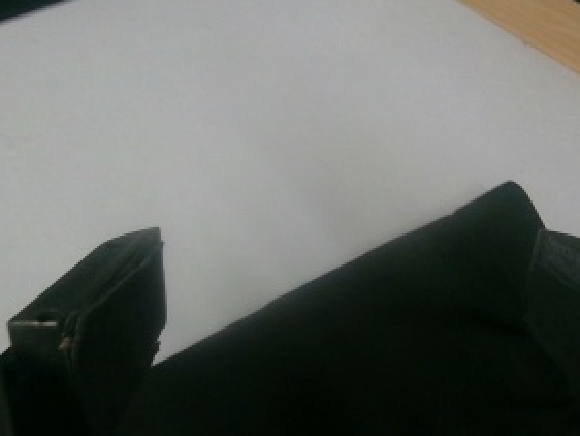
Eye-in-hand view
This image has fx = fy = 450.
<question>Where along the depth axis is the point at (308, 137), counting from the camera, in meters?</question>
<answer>0.215</answer>
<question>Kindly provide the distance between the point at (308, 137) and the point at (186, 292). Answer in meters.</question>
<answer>0.094</answer>
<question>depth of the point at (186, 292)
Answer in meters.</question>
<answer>0.169</answer>
